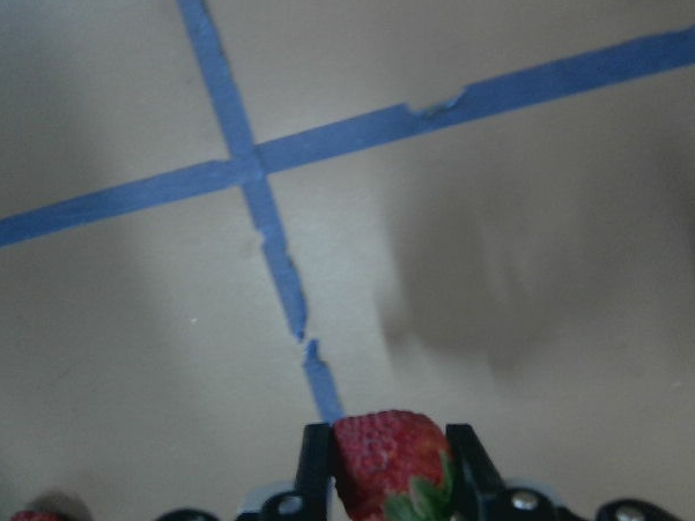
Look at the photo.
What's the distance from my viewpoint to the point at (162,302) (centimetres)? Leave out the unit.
19.9
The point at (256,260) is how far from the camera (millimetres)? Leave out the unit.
184
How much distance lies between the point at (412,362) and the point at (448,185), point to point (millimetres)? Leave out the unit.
62
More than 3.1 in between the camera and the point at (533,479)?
Yes.
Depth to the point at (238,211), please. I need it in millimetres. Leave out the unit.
180
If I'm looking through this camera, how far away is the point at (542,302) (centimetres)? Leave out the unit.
16.6
